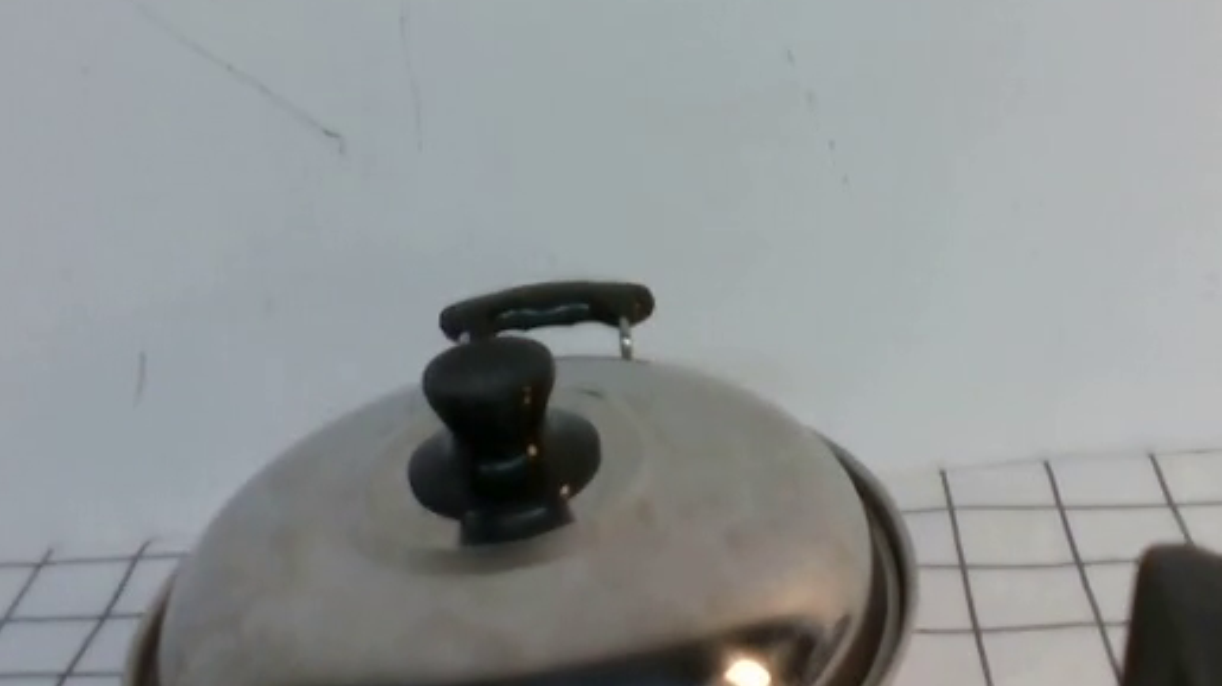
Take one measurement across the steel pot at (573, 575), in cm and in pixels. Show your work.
True span ≈ 20.1 cm
Edge pixels: (200, 541), (905, 541)
Span in pixels = 905 − 200 = 705 px
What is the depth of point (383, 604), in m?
0.360
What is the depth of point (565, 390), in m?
0.437
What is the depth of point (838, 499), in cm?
41.2
